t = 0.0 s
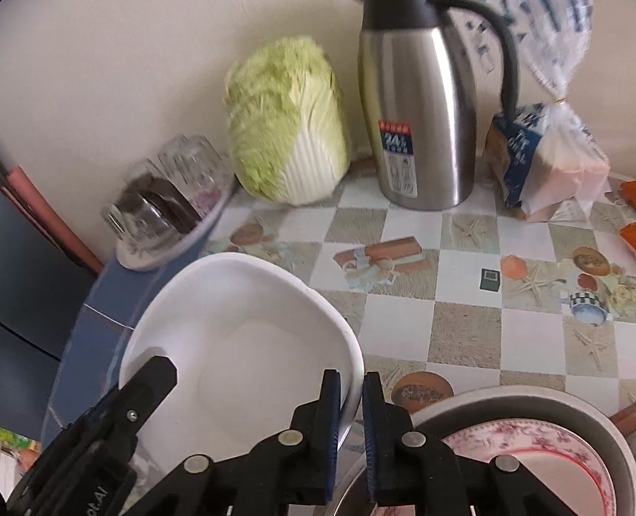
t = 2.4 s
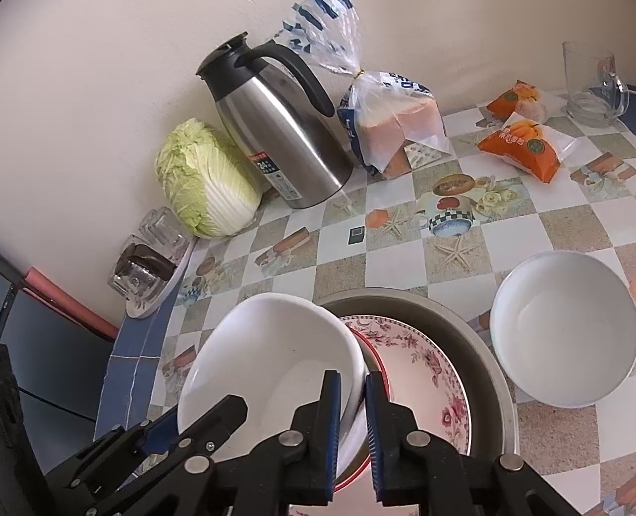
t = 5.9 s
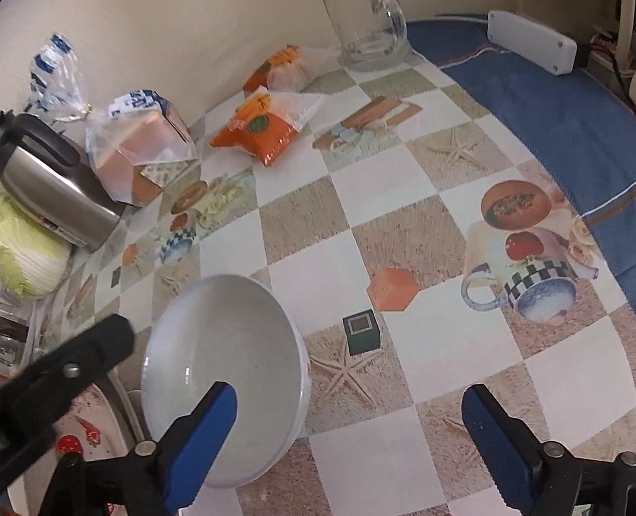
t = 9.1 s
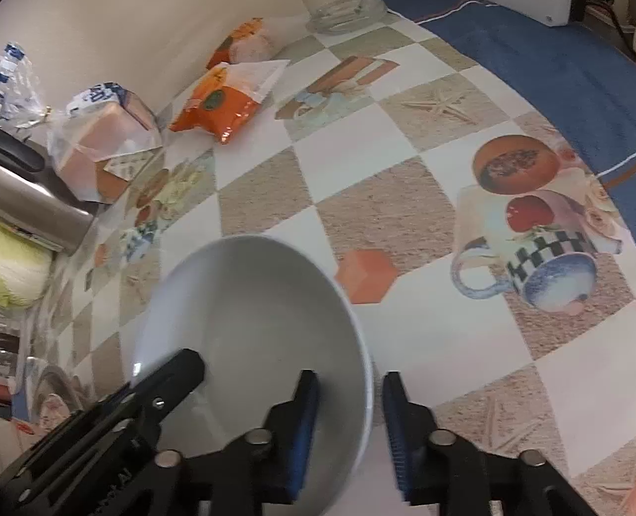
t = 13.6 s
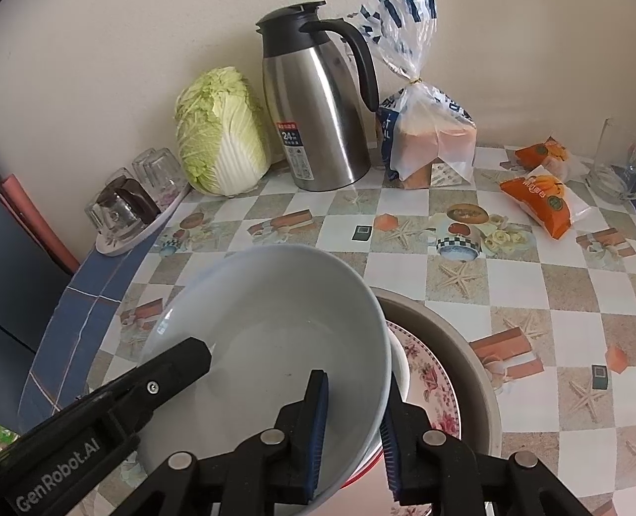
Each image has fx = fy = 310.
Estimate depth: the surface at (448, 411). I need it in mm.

165mm

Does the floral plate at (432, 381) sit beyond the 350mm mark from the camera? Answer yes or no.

No

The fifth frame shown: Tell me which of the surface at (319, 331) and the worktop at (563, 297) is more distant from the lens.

The worktop at (563, 297)

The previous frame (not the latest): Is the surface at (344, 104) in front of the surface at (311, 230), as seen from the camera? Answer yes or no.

No

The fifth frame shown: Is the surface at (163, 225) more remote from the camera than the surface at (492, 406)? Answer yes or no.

Yes

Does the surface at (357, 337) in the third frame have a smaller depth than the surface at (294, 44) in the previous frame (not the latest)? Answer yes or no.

Yes

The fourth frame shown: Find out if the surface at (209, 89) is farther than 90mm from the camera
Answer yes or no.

Yes

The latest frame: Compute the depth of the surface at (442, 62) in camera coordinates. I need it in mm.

376mm

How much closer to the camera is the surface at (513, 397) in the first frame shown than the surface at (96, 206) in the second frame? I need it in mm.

562mm

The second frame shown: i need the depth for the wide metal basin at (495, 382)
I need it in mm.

147mm

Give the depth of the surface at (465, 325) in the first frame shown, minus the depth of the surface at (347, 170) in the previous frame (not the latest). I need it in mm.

72mm

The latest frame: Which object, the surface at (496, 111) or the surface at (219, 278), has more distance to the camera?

The surface at (496, 111)

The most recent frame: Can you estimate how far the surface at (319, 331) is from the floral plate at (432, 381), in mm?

106mm

